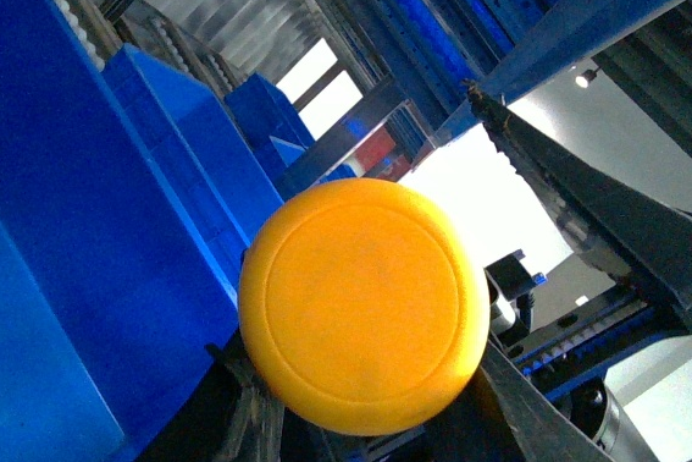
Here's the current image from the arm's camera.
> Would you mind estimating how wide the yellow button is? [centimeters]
3.5 cm
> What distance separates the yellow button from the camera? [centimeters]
About 7.1 cm.
